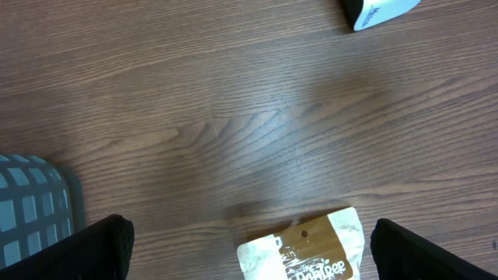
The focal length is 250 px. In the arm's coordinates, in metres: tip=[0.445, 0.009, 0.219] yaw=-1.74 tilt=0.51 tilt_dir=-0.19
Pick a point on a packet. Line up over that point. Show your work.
Packet: at (312, 252)
Spot straight below the gripper: (247, 177)
Offset right in the picture ≈ 0.070 m
Offset up in the picture ≈ -0.075 m
Picture right, in the arm's axes = (cos(yaw), sin(yaw)) = (cos(-1.74), sin(-1.74)) = (-0.168, -0.986)
Picture up, in the arm's axes = (-sin(yaw), cos(yaw)) = (0.986, -0.168)
Move = offset right · picture right + offset up · picture up = 0.070 · (-0.168, -0.986) + (-0.075) · (0.986, -0.168) = (-0.086, -0.056) m
Target = tip + move = (0.445, 0.009) + (-0.086, -0.056) = (0.359, -0.047) m
Distance to move = √((-0.086)² + (-0.056)²) = 0.103 m
Lined up to begin with (within 0.02 m)? 0.103 ≥ 0.02, so no
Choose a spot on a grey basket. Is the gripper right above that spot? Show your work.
Grey basket: at (42, 216)
Spot straight below the gripper: (247, 177)
Offset right in the picture ≈ -0.190 m
Offset up in the picture ≈ -0.030 m
Picture right, in the arm's axes = (cos(yaw), sin(yaw)) = (cos(-1.74), sin(-1.74)) = (-0.168, -0.986)
Picture up, in the arm's axes = (-sin(yaw), cos(yaw)) = (0.986, -0.168)
Move = offset right · picture right + offset up · picture up = -0.190 · (-0.168, -0.986) + (-0.030) · (0.986, -0.168) = (0.002, 0.192) m
Target = tip + move = (0.445, 0.009) + (0.002, 0.192) = (0.447, 0.201) m
Distance to move = √(0.002² + 0.192²) = 0.192 m
Lined up (within 0.02 m)? 0.192 ≥ 0.02, so no
